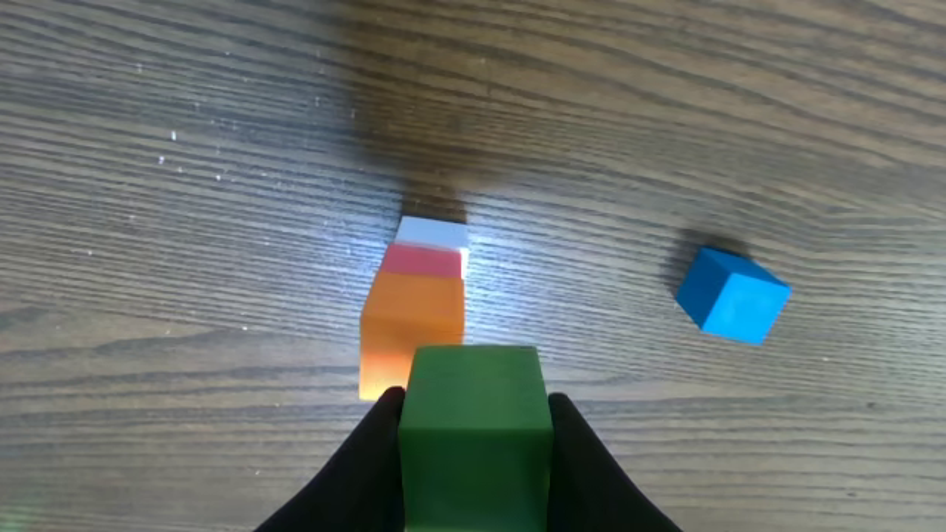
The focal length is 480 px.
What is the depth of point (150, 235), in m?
0.188
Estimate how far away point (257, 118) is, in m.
0.172
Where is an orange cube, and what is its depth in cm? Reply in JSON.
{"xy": [411, 315], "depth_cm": 12.3}
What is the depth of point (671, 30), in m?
0.166
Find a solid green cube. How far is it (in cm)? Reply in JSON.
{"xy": [475, 435], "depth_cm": 8.0}
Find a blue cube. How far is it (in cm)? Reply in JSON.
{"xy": [730, 296], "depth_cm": 17.8}
